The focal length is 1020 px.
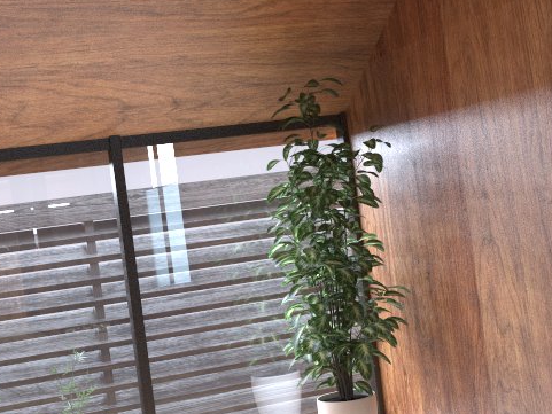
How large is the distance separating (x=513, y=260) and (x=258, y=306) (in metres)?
1.47

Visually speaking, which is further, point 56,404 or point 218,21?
point 56,404

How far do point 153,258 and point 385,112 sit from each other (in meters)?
1.28

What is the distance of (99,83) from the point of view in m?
4.35

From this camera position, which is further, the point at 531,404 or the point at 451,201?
the point at 451,201

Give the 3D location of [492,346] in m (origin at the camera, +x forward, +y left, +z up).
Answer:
(4.10, -0.86, -0.56)

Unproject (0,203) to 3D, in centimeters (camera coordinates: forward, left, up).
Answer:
(454, 124, 2)

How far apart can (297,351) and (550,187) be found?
4.80 feet

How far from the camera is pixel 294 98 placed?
192 inches

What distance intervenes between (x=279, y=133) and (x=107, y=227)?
0.97 meters

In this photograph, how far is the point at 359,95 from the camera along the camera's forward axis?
4.93m

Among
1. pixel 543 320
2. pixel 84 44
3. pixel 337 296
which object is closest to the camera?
pixel 543 320

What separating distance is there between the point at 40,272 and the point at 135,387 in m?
0.69

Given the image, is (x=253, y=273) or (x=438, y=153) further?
(x=253, y=273)

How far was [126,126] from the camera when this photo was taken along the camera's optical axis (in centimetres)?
467

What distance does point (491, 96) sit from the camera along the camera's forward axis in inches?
153

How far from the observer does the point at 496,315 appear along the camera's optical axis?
405 centimetres

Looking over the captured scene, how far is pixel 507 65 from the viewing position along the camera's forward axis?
12.3ft

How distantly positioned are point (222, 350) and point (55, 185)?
1.11 metres

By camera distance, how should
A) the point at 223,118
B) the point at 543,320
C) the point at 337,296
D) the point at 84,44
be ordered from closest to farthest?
the point at 543,320, the point at 84,44, the point at 337,296, the point at 223,118

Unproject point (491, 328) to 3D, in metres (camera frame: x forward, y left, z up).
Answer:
(4.09, -0.86, -0.48)

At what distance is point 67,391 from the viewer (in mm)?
4609

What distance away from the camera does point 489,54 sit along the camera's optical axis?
12.7 feet
